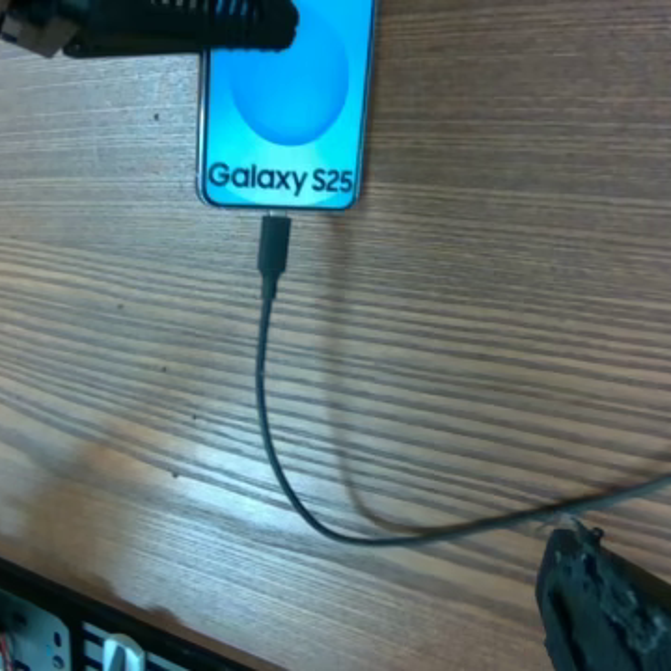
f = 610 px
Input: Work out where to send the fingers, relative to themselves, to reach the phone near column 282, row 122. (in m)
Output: 0.012 meters right / 0.047 meters up / 0.191 meters forward.
